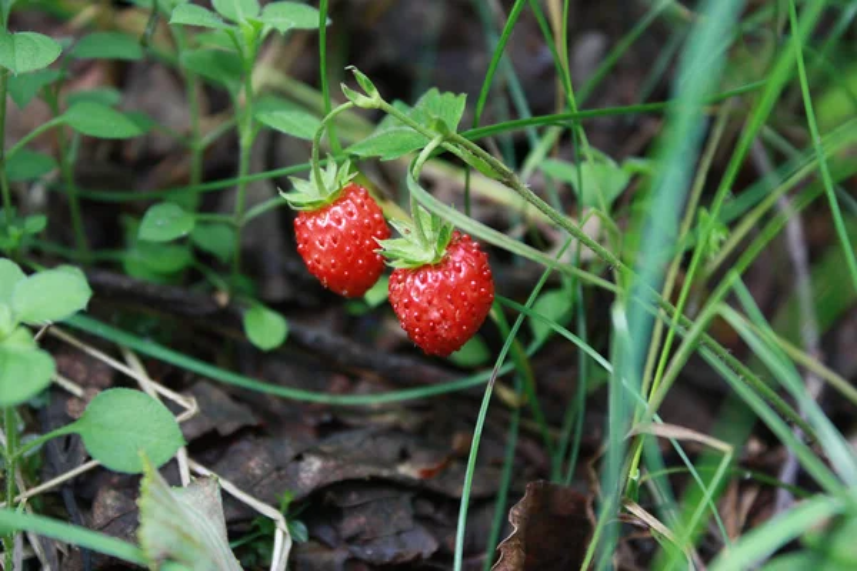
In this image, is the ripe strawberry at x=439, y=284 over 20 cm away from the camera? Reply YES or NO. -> NO.
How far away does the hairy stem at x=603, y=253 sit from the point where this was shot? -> 15.2 cm.
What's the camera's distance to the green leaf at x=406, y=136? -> 15.7 cm.
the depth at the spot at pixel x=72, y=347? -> 18.8 cm.
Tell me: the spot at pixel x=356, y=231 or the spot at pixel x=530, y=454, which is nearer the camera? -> The spot at pixel x=356, y=231.
